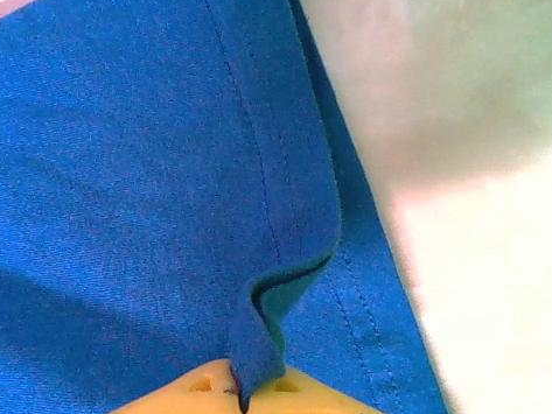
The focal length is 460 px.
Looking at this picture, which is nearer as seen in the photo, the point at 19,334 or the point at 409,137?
the point at 409,137

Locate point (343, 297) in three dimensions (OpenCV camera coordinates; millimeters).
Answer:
(19, 26, 131)

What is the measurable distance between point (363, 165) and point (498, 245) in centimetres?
4.1

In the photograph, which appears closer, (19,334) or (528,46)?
(528,46)

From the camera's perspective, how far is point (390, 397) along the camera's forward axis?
0.133 m

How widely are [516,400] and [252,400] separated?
92 millimetres

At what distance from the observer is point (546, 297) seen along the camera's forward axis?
0.124 metres

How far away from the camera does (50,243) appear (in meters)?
0.138

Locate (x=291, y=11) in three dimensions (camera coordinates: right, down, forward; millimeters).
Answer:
(4, -50, 119)

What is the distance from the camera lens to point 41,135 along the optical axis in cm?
13.3

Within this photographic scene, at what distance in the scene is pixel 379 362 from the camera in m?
0.132

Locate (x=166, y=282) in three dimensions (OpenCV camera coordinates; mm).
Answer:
(-33, 23, 136)

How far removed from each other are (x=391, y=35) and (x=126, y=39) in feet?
0.233

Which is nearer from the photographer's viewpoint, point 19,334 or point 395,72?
point 395,72

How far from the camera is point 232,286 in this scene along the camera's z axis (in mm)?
133

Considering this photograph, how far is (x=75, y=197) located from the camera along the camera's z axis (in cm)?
13.5

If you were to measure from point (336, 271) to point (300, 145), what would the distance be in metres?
0.036

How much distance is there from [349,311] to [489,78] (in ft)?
0.232

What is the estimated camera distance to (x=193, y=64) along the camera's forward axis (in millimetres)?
125

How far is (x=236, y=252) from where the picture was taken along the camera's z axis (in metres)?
0.132
